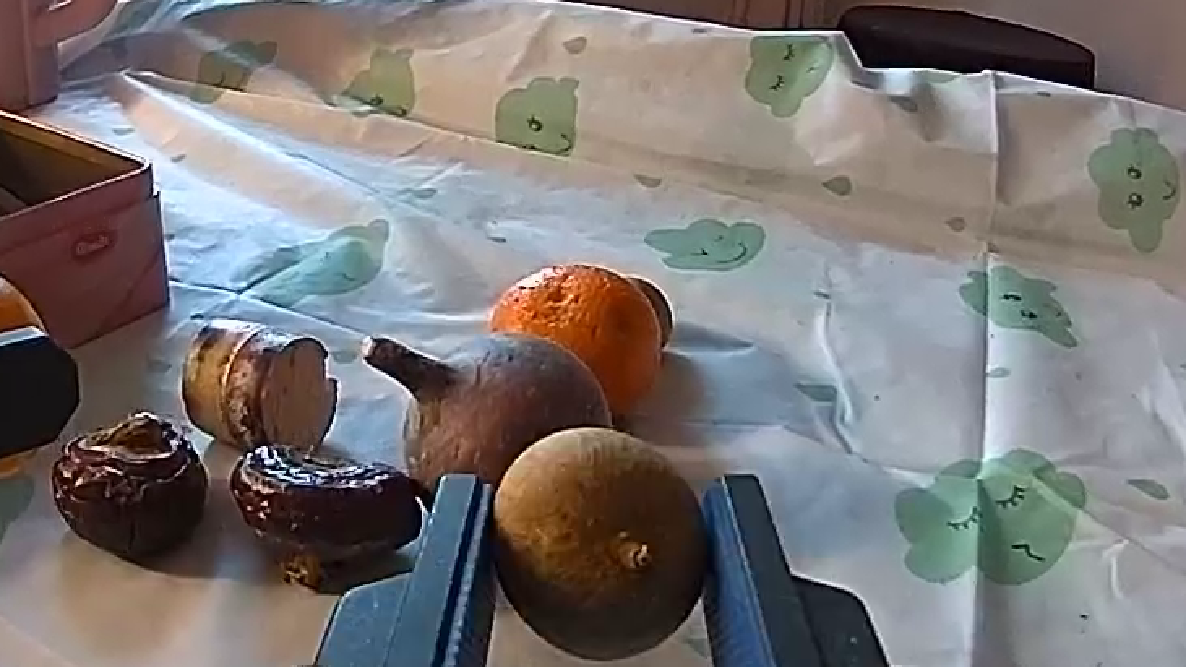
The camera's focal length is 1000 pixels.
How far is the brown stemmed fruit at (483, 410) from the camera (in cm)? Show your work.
Real size ≈ 4.2 cm
Edge pixels: (409, 412), (607, 407)
Apparent size = √((607 − 409)² + (412 − 407)²) = 198 px
Distance = focal length × real size ÷ apparent size = 1000 × 4.2 ÷ 198 = 21.2 cm
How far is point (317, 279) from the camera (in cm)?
34.0
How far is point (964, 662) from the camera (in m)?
0.180
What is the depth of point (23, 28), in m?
0.519
